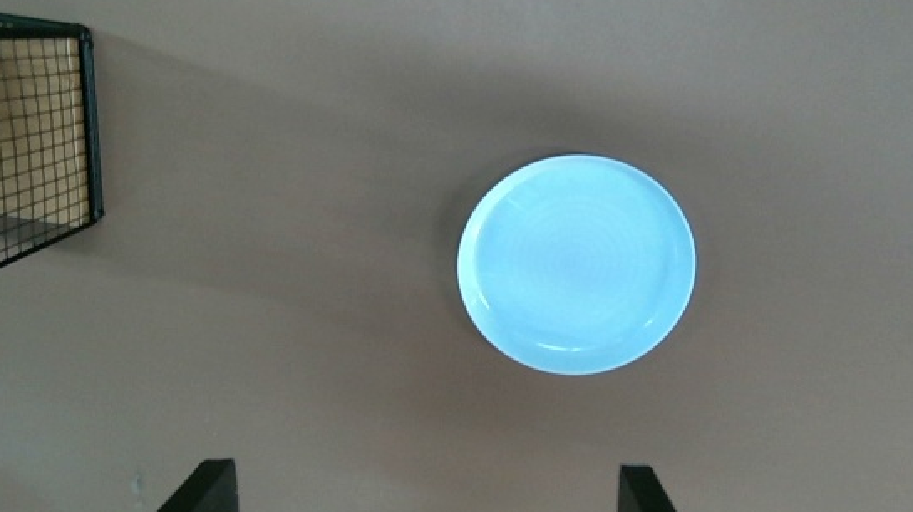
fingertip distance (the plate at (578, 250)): 37.1 cm
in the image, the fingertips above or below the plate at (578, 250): below
